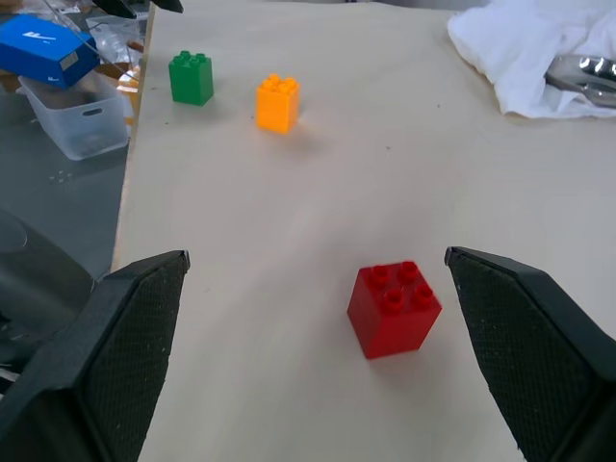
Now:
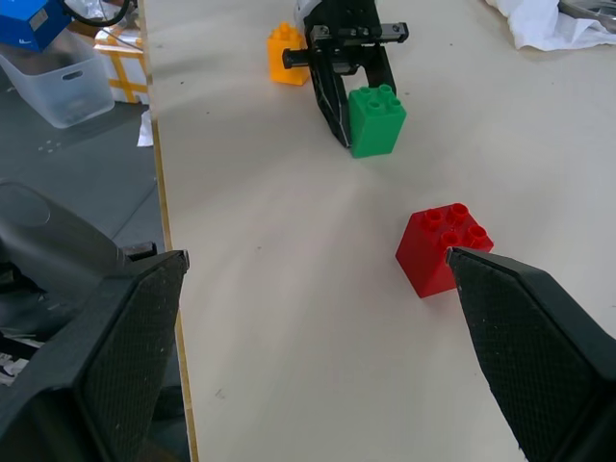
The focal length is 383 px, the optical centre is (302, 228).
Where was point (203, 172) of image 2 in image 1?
[167, 211]
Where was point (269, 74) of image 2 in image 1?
[255, 121]
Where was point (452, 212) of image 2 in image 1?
[401, 269]
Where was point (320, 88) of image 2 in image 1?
moved
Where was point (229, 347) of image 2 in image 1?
hidden
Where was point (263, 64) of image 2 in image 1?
[249, 112]
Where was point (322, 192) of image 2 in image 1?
[283, 240]
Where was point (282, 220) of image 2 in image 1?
[236, 265]
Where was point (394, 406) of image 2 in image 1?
out of view
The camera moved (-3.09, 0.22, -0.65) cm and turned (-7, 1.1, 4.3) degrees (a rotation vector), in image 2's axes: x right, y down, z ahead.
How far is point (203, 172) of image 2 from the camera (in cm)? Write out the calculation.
Same point in image 1: (167, 211)
Lens distortion: small
Without the rotation = (167, 211) rotated by (7, -1.1, -4.3) degrees = (154, 174)
Parallax in x = 154 - 203 = -49 px
Pixels from centre = 154 - 302 = -148 px
Depth = (focal length × move right - pixels from centre × move ahead) / parallax = (383 × (-3.09) - (-148) × (-0.65)) / (-49) = (-1183.47 - 96.2) / (-49) = -1279.67 / (-49) = 26.1 cm
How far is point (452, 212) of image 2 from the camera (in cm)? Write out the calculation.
Same point in image 1: (401, 269)
Lens distortion: small
Without the rotation = (401, 269) rotated by (7, -1.1, -4.3) degrees = (394, 215)
Parallax in x = 394 - 452 = -58 px
Pixels from centre = 394 - 302 = 92 px
Depth = (focal length × move right - pixels from centre × move ahead) / parallax = (383 × (-3.09) - 92 × (-0.65)) / (-58) = (-1183.47 - (-59.8)) / (-58) = -1123.67 / (-58) = 19.4 cm
